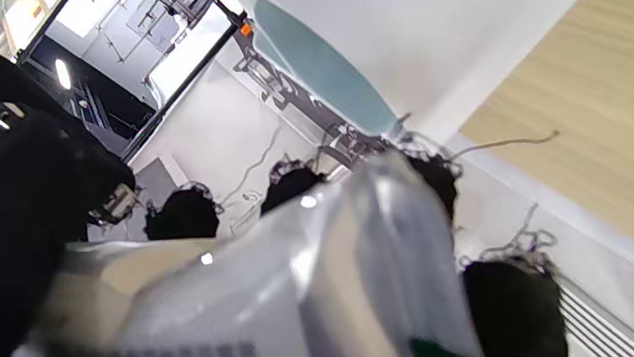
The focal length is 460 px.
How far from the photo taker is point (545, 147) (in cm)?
46.9

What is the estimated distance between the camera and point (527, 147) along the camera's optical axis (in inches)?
20.06

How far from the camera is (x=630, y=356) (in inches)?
19.26

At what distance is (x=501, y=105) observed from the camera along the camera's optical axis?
0.46 meters

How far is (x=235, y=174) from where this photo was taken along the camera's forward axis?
0.90 m

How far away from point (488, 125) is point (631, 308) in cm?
23.0

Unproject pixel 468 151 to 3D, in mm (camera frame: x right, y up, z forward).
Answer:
(210, 38, 675)

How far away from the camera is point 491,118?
51.7cm

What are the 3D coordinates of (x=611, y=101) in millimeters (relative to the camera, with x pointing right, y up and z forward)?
(179, 48, 303)

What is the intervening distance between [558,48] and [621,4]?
0.240ft

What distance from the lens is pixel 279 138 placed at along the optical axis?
89.1cm

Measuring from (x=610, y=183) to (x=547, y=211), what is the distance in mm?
163

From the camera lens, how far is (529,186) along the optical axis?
600mm

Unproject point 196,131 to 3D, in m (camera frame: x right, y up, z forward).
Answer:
(-0.263, 0.101, 0.967)

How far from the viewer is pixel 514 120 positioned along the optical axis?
0.47m
